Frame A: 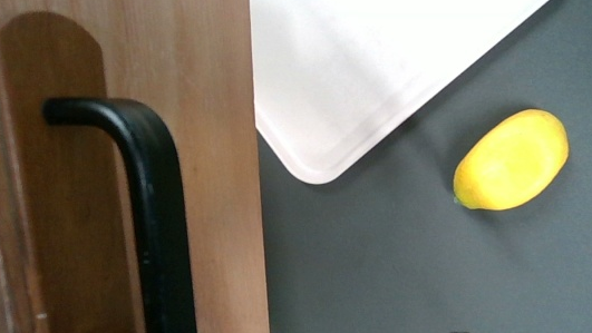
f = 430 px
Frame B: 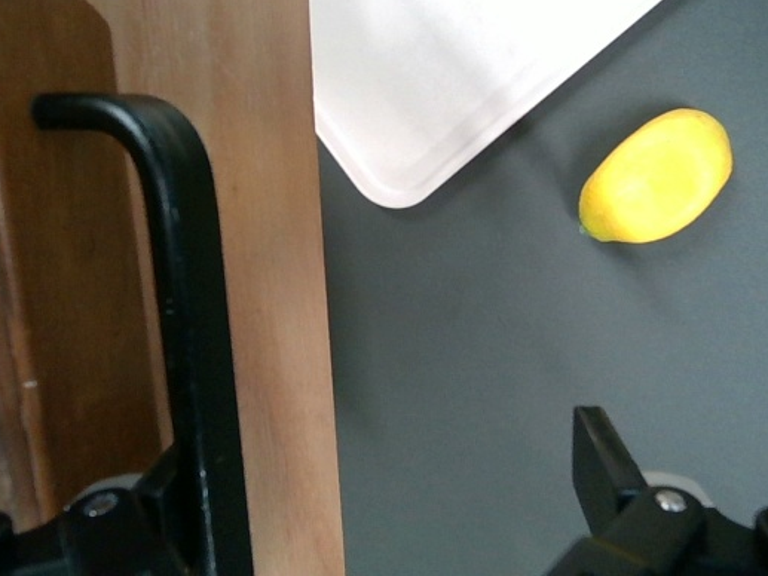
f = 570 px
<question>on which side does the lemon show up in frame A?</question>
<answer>right</answer>
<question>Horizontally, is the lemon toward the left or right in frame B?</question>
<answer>right</answer>
